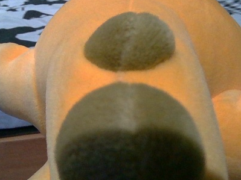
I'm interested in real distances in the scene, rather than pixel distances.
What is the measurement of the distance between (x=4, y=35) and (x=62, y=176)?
46.1 centimetres

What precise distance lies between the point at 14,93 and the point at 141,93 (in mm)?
81

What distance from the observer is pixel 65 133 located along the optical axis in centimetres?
6.7

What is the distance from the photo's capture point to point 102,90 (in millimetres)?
67

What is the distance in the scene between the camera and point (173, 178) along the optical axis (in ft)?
0.20

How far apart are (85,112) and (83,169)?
0.050 ft

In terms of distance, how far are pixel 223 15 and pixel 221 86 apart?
0.04 metres

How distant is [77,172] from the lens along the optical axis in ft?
0.20

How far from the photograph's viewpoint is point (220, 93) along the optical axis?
0.382 ft

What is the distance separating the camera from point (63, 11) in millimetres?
112

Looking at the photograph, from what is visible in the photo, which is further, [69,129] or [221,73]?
[221,73]

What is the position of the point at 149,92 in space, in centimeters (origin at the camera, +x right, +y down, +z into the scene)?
(0.8, 0.1, 6.7)

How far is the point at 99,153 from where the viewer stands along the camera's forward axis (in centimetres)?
6.0

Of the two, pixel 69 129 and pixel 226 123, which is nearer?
pixel 69 129

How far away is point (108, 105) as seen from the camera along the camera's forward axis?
65 mm

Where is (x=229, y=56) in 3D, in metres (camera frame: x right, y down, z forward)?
(0.053, -0.016, 0.123)

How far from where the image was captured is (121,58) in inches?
2.67

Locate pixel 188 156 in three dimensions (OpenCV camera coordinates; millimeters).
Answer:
(17, 17, 63)

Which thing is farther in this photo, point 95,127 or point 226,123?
point 226,123

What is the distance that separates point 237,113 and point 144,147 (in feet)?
0.20
